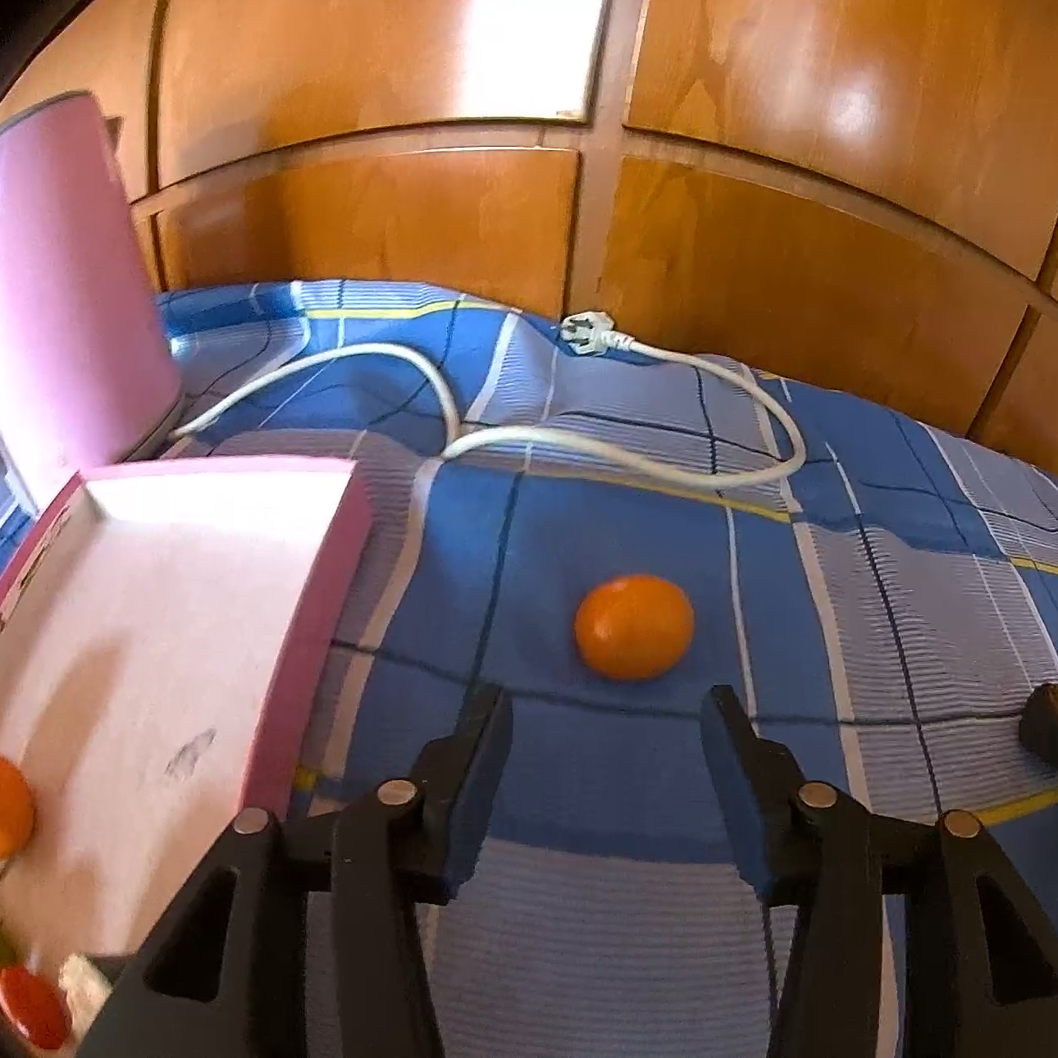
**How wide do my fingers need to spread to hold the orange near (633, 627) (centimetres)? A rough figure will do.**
4 centimetres

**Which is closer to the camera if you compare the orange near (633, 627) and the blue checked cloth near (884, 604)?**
The orange

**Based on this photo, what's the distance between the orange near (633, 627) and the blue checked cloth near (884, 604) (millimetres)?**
132 millimetres

